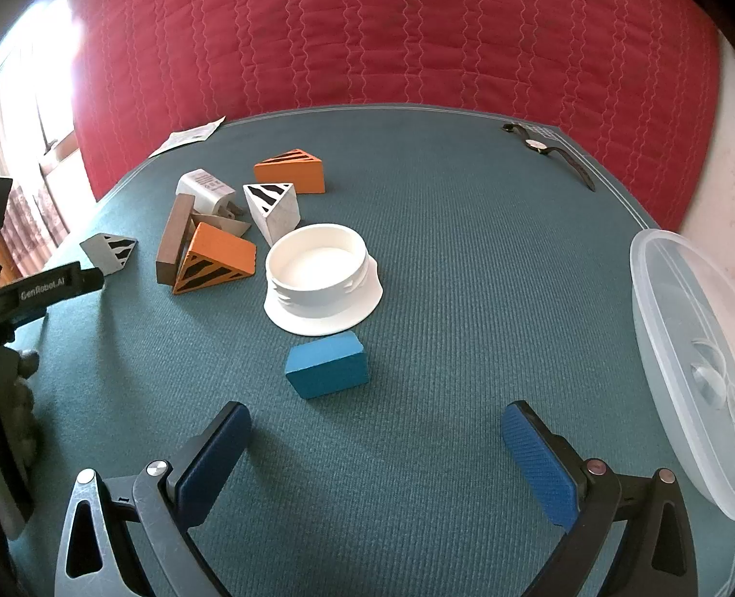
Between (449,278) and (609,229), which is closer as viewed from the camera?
(449,278)

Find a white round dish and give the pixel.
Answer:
(324, 283)

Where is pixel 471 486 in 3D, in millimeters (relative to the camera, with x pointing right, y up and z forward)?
(39, -70, 91)

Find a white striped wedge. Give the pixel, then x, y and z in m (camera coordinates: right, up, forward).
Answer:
(273, 209), at (-0.055, 0.053, 0.165)

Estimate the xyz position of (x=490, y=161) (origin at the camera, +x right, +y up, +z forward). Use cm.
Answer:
(12.7, 14.5, 27.2)

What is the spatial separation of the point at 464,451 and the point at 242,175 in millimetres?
306

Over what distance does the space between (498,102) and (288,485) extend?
0.597 meters

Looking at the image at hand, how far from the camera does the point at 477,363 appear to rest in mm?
125

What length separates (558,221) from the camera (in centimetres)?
20.0

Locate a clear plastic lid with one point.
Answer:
(698,356)

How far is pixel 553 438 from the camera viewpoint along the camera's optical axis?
0.237 feet

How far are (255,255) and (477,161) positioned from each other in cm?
23.4

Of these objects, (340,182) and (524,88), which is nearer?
(340,182)

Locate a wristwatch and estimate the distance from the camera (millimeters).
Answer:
[549,151], 289 millimeters

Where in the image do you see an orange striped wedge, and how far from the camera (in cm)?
(215,264), 15.8 cm

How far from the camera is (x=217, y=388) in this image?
12.3 cm

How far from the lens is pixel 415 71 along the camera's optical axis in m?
0.405

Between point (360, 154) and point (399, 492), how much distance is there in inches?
11.47

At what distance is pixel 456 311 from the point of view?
14.5 cm

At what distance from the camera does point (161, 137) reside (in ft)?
1.609

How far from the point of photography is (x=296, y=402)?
0.387 feet

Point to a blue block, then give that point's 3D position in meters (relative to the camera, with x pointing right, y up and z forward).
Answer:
(329, 363), at (-0.014, -0.024, 0.107)

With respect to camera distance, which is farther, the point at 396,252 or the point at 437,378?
the point at 396,252
